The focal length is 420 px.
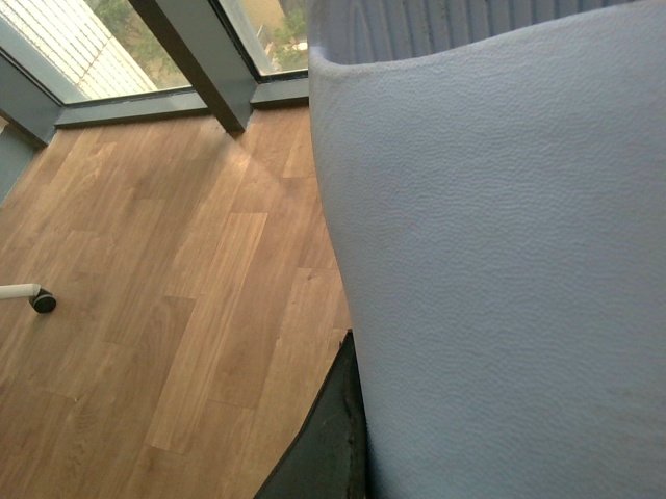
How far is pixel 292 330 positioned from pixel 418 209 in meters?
0.73

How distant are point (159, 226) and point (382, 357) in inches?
43.39

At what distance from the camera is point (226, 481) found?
68.7 centimetres

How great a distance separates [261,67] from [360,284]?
128.7 centimetres

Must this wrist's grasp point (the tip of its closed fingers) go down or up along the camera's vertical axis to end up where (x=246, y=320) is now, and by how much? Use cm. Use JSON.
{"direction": "down", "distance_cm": 11.0}

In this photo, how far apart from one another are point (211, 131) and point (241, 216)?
36.8cm

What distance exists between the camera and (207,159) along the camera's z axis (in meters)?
1.14

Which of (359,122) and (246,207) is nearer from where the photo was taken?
(359,122)

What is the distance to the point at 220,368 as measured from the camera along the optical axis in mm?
796

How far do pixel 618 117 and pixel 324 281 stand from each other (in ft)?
2.49

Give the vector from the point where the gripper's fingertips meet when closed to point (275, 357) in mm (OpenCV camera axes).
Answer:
(-114, 166, 661)

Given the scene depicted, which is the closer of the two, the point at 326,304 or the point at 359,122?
the point at 359,122

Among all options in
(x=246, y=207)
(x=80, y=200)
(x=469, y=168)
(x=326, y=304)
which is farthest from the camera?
(x=80, y=200)

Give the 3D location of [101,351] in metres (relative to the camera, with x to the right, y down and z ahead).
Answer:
(-0.518, 0.218, 0.924)

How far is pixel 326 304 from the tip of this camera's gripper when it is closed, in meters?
0.68

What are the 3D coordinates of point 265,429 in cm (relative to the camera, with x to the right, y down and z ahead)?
(-11.3, 29.7, 70.3)

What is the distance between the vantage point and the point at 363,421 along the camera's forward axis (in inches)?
2.58

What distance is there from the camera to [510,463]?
0.06 m

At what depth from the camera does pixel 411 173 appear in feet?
0.21

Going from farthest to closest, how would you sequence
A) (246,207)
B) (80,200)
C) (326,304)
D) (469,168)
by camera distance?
1. (80,200)
2. (246,207)
3. (326,304)
4. (469,168)

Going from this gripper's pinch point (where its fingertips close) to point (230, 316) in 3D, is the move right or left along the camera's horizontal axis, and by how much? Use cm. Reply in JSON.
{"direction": "left", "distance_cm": 21.7}

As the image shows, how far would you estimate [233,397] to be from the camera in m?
0.76

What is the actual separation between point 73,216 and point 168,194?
1.120 feet

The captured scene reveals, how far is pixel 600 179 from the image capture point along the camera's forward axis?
0.186ft

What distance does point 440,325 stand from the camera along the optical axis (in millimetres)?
63

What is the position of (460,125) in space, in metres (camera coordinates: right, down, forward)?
(0.019, -0.019, 0.060)

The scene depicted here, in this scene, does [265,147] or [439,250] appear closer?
[439,250]
